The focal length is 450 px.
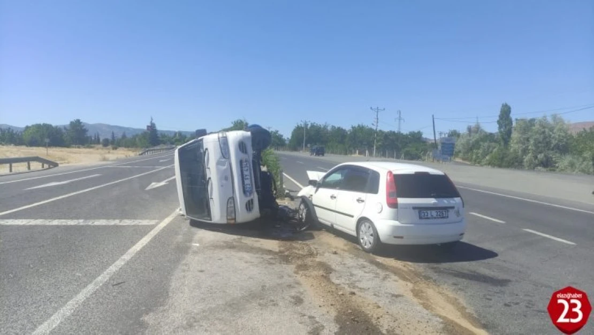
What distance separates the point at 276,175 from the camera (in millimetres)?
15562

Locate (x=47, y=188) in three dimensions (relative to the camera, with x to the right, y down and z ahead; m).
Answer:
(-8.99, 0.75, 16.31)

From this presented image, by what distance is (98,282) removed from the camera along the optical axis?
5.54m

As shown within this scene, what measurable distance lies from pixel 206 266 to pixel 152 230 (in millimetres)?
2942

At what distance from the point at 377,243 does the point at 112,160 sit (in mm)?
43421

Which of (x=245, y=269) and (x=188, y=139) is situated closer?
(x=245, y=269)

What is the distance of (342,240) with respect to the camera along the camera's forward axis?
27.9 feet

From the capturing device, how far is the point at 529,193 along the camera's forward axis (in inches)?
831

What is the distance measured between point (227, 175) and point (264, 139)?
2180 mm

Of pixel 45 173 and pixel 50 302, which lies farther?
pixel 45 173

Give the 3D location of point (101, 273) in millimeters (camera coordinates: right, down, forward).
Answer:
(-2562, 1388, 5922)

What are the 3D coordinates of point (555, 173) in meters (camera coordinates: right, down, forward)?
(22.61, 0.52, 39.59)

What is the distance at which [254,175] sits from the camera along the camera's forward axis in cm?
933

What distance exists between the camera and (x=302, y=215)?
9.69 meters

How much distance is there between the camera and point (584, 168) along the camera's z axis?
46.2 m

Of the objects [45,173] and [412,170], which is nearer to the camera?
[412,170]

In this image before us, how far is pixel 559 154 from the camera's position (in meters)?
55.0

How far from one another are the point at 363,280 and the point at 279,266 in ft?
4.25

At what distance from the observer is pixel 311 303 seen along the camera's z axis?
5.02 meters

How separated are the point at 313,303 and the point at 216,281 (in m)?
1.42

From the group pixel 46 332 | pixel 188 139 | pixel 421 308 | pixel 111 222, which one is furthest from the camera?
pixel 188 139

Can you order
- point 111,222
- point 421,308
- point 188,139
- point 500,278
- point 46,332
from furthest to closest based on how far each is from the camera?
point 188,139, point 111,222, point 500,278, point 421,308, point 46,332

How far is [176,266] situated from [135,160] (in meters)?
41.0
